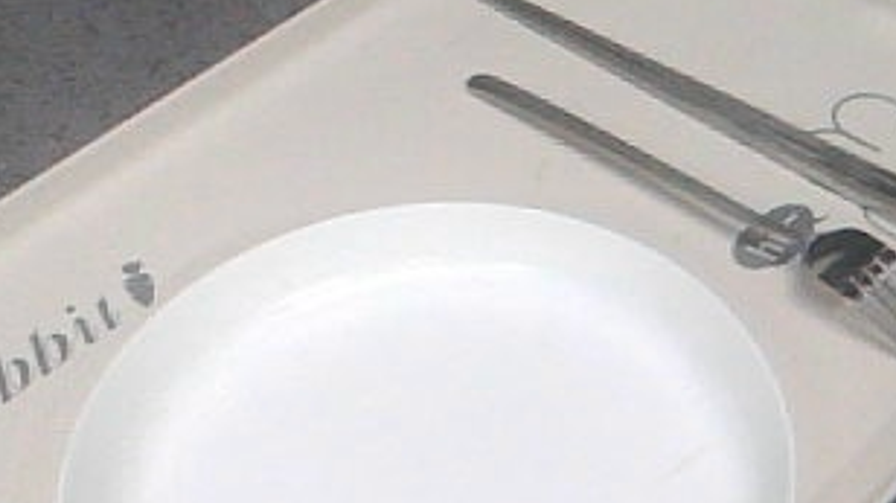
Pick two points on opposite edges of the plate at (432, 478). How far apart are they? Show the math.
Physical span ≈ 18.1 cm
Edges: (59, 498), (789, 498)
Apparent span = 789 − 59 = 730 px
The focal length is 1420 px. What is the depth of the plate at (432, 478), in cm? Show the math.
Depth = focal length × physical span / apparent span = 1420 × 18.1 / 730 = 35.2 cm
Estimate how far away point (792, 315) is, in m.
0.41
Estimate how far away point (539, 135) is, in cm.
46.1
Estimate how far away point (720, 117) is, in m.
0.46
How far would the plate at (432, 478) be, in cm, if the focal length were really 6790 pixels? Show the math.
Depth = focal length × physical span / apparent span = 6790 × 18.1 / 730 = 168.4 cm
